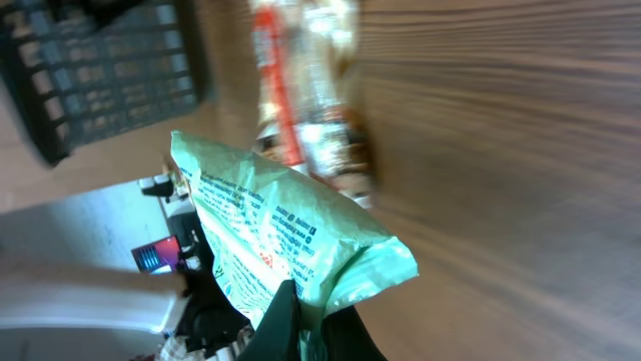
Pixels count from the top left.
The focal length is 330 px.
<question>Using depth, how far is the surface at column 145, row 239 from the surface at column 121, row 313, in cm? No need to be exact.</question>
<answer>438 cm</answer>
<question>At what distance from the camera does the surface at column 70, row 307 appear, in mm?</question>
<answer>347 mm</answer>
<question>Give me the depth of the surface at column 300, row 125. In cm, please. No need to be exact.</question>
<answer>24 cm</answer>
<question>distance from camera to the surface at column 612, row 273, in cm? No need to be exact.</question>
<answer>12 cm</answer>
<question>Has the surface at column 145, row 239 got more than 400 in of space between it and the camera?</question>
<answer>no</answer>
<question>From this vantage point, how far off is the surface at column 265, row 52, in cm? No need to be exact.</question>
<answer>25 cm</answer>
